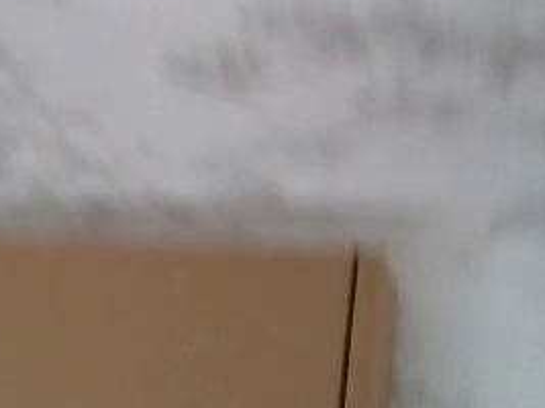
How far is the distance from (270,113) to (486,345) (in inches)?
6.05

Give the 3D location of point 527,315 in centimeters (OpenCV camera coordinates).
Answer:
(9.9, 4.3, 33.3)

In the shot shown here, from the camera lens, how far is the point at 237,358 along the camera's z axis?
303 mm

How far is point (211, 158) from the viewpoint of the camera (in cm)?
41.1

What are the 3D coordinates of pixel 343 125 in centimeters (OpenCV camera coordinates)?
(3.4, -3.9, 39.5)

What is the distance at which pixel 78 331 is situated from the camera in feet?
1.06

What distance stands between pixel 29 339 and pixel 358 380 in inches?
5.30

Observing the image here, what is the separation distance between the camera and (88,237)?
41.2cm

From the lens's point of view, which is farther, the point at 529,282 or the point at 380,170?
the point at 380,170

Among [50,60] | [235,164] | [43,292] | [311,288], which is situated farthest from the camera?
[50,60]

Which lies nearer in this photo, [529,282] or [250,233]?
[529,282]

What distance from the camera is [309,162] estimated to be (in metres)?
0.39

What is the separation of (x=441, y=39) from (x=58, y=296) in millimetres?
220

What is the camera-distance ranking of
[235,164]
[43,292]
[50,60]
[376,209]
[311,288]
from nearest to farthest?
[311,288] < [43,292] < [376,209] < [235,164] < [50,60]

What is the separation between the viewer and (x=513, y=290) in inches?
13.32

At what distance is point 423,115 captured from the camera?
38.4 cm

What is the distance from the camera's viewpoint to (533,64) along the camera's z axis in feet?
1.24

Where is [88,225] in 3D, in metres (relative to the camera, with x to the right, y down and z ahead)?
(-0.096, 0.011, 0.416)

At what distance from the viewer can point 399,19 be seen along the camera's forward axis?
412 millimetres

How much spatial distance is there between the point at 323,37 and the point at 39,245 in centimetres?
18.2

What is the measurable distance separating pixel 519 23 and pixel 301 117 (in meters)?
0.11

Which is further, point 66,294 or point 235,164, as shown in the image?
point 235,164

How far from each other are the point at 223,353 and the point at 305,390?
33mm
